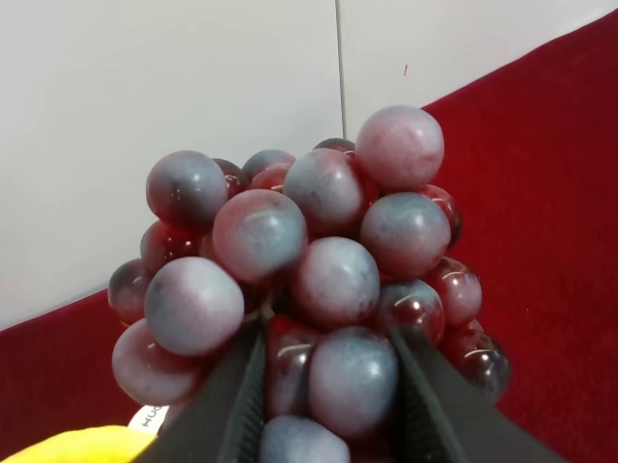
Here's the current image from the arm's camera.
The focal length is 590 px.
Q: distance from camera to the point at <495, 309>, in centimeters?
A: roughly 43.5 cm
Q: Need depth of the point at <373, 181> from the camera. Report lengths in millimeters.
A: roughly 119 mm
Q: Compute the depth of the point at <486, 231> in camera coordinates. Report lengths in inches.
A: roughly 19.2 in
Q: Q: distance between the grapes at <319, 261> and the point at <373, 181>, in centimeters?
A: roughly 2.2 cm
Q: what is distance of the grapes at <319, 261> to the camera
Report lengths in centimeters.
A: roughly 10.9 cm
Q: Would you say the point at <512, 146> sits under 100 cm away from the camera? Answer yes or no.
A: yes
